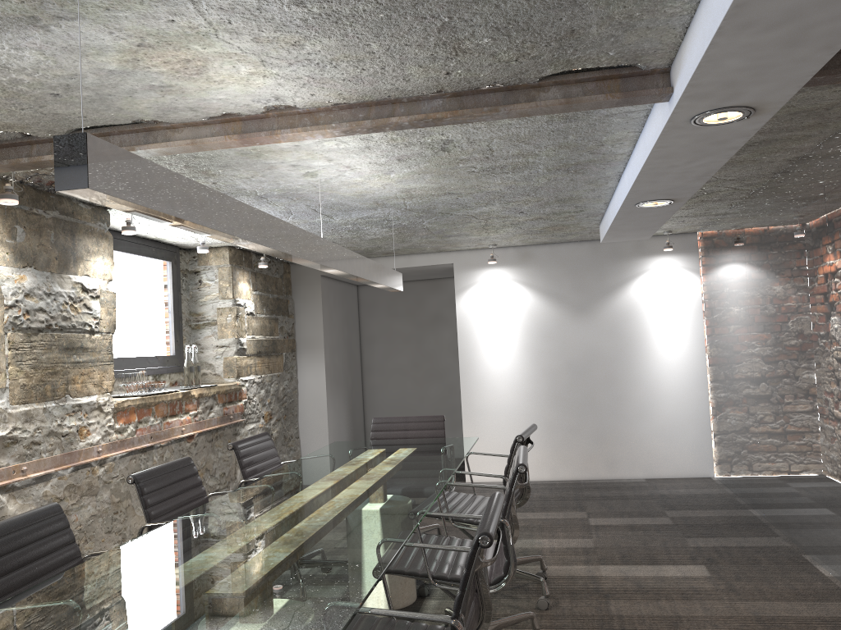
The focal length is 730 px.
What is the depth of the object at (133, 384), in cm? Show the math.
Opposite edges: (114, 384), (148, 384)
Real span ≈ 21.0 cm
Span in pixels = 148 − 114 = 34 px
Distance = focal length × real span / span in pixels = 730 × 21.0 / 34 = 450.9 cm
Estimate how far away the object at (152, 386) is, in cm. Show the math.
Opposite edges: (139, 388), (165, 385)
Real span ≈ 16.7 cm
Span in pixels = √((165 − 139)² + (388 − 385)²) = 26 px
Distance = focal length × real span / span in pixels = 730 × 16.7 / 26 = 468.9 cm
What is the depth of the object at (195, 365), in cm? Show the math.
Opposite edges: (195, 344), (194, 386)
Real span ≈ 29.9 cm
Span in pixels = √((195 − 194)² + (386 − 344)²) = 42 px
Distance = focal length × real span / span in pixels = 730 × 29.9 / 42 = 519.7 cm
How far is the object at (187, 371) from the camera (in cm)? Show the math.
Opposite edges: (189, 344), (190, 386)
Real span ≈ 29.4 cm
Span in pixels = √((190 − 189)² + (386 − 344)²) = 42 px
Distance = focal length × real span / span in pixels = 730 × 29.4 / 42 = 511.0 cm
